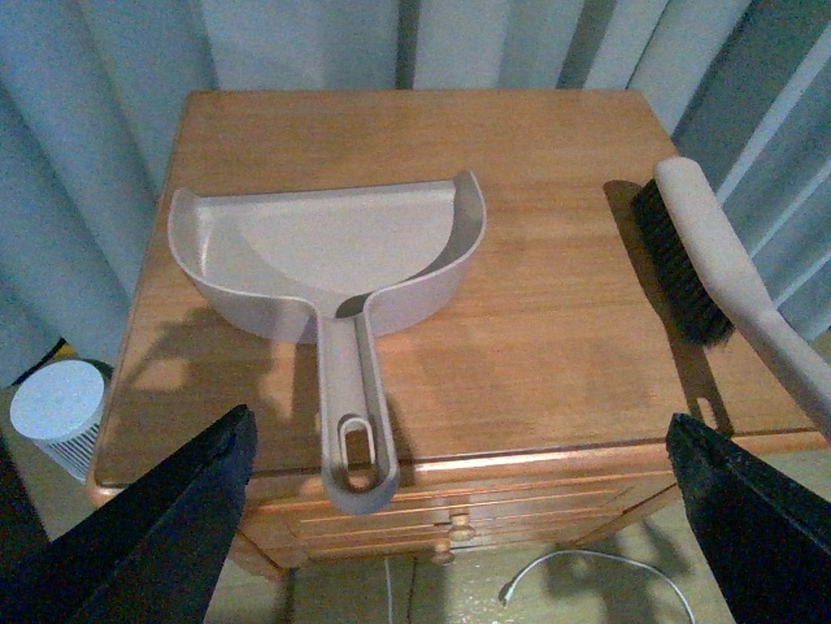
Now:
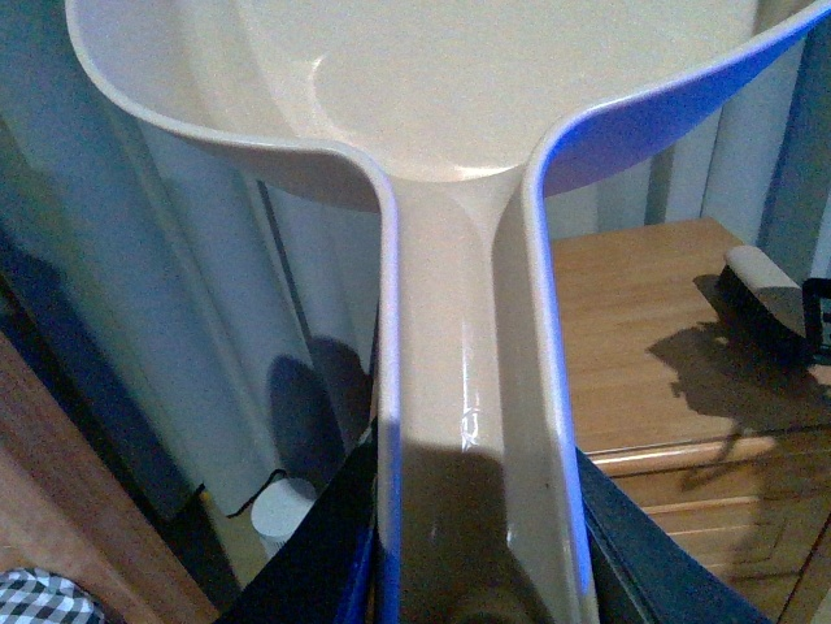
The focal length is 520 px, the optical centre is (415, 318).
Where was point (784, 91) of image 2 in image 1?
out of view
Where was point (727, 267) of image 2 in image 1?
[654, 184]
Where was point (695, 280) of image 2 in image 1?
[606, 185]
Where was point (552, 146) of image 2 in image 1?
moved
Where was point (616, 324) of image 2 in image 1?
[498, 241]
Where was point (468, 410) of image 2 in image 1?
moved
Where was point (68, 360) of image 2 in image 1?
out of view
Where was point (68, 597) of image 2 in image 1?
out of view
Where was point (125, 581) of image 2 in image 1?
out of view
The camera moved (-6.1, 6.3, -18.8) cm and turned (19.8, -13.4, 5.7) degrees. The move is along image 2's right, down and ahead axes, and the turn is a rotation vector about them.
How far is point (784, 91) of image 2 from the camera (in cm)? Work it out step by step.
Same point in image 1: out of view, so can't triangulate
Estimated depth ≈ 68.7 cm
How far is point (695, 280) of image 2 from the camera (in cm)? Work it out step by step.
Same point in image 1: (606, 185)
Lens distortion: small
With the camera's turn undone = (606, 185) rotated by (-19.8, 13.4, -5.7) degrees = (743, 337)
Disparity in y = 337 - 280 = 57 px
Pixels from centre = 337 - 318 = 19 px
Depth = (focal length × move down - pixels from centre × move ahead) / disparity = (520 × 6.3 - 19 × (-18.8)) / 57 = (3276 - (-357.2)) / 57 = 3633.2 / 57 = 63.7 cm
